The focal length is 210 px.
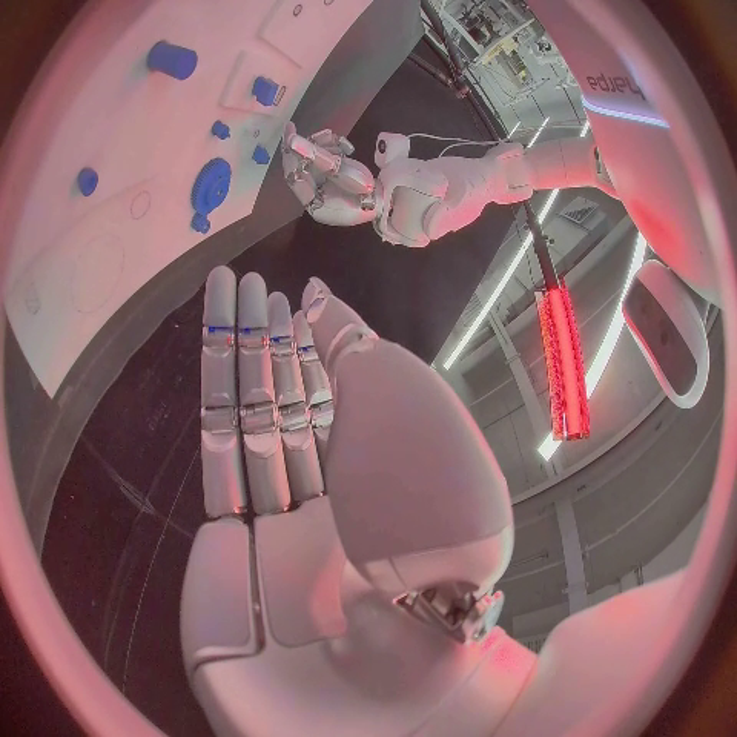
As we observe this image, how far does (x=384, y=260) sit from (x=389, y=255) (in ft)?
0.11

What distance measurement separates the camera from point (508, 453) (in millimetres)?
2140

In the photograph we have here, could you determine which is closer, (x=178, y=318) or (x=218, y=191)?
(x=218, y=191)

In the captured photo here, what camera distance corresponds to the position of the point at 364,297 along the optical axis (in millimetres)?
1144

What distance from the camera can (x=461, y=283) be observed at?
1.22 m

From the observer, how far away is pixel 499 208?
107.2cm

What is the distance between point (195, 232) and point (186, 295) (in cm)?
11.2

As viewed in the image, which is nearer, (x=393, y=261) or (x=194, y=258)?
(x=194, y=258)

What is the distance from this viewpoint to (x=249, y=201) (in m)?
0.31

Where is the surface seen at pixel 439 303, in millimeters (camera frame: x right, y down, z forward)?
(502, -331, 1242)

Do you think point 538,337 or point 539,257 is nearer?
point 539,257

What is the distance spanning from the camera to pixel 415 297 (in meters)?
1.20

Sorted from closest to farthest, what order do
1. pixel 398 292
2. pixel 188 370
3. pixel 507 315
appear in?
pixel 188 370, pixel 398 292, pixel 507 315

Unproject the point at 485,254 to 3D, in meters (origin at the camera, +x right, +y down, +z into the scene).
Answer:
(0.847, -0.620, 1.178)

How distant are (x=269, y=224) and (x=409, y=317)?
37.05 inches

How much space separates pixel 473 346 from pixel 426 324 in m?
2.02

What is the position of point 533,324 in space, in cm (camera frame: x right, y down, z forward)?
(231.0, -46.3, 218.8)

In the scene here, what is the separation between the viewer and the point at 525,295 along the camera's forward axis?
2503mm

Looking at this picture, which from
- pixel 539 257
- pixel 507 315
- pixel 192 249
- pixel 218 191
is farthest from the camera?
pixel 507 315

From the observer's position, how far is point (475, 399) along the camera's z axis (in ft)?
8.80

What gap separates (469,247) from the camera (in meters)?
1.15

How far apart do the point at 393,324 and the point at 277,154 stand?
1.03 metres

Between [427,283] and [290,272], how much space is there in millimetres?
793
